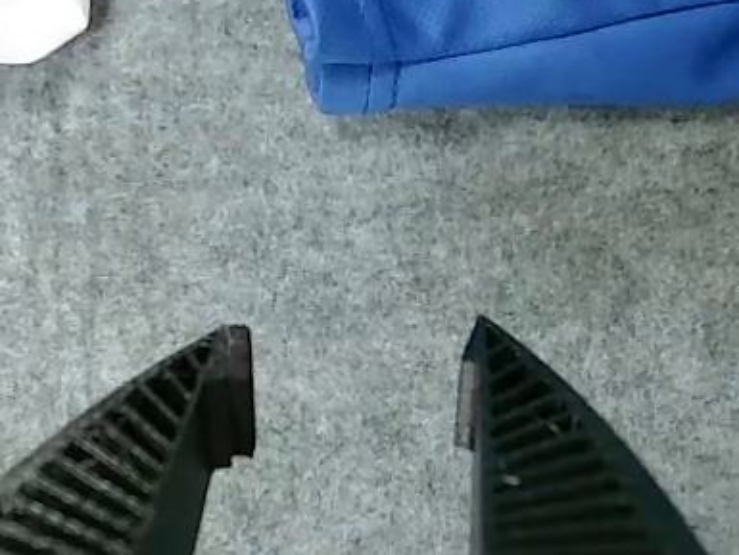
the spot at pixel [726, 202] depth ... 0.197 m
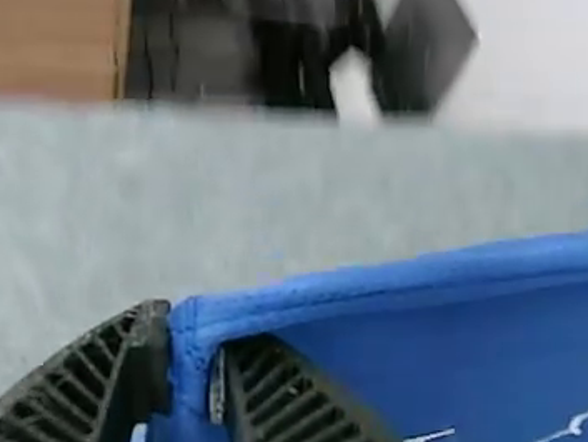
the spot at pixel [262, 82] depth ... 1.637 m
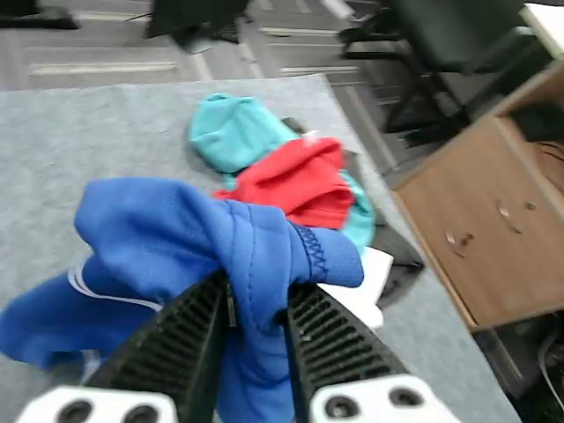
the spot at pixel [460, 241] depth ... 1.170 m
